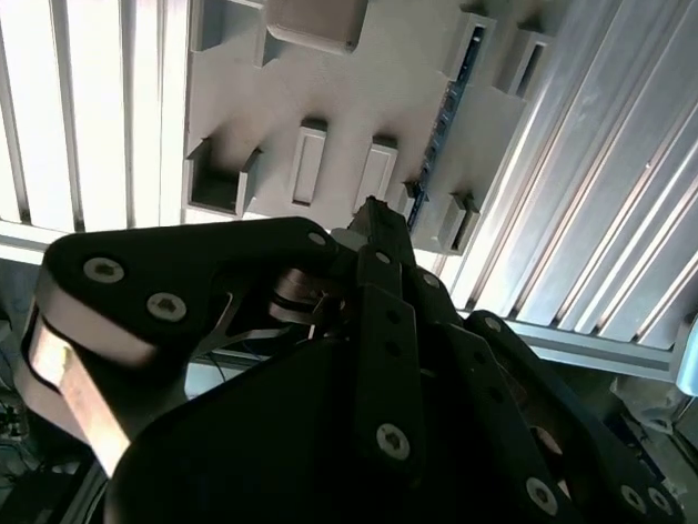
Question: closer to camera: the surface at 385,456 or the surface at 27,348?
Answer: surface at 385,456

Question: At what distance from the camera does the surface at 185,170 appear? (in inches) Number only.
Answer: 10.4

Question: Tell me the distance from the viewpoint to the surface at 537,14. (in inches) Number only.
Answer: 10.0

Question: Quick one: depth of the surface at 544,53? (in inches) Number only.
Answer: 9.5

